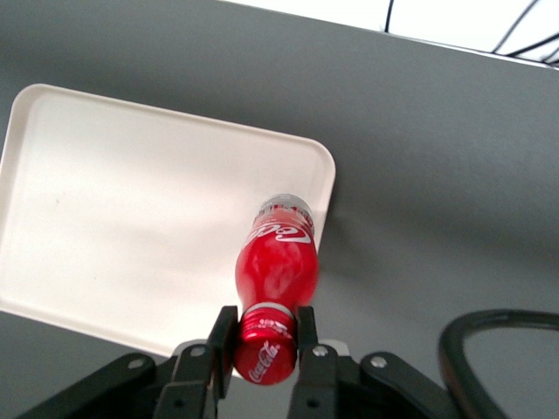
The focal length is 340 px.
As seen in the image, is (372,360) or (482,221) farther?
(482,221)

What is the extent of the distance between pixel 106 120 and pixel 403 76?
0.347m

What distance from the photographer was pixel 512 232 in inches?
14.11

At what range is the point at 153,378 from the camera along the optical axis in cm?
10.3

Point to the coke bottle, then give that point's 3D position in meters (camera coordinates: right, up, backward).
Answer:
(278, 266), at (-0.003, -0.031, -0.182)

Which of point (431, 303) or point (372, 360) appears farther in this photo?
point (431, 303)

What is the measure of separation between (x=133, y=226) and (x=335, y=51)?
1.009 feet

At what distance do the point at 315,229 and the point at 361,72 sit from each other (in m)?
0.181

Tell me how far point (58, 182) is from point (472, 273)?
490mm

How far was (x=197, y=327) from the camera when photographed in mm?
385

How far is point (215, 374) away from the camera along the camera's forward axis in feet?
0.379

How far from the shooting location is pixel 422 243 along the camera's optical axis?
0.366m

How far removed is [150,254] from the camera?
392mm

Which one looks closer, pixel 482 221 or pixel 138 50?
pixel 482 221

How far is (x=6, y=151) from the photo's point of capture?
15.88 inches

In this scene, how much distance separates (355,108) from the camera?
37.4 cm

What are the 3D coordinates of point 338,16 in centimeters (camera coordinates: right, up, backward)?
(6.2, 21.9, -37.7)

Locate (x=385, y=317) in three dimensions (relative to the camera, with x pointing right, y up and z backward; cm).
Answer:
(11.2, -11.8, -36.9)
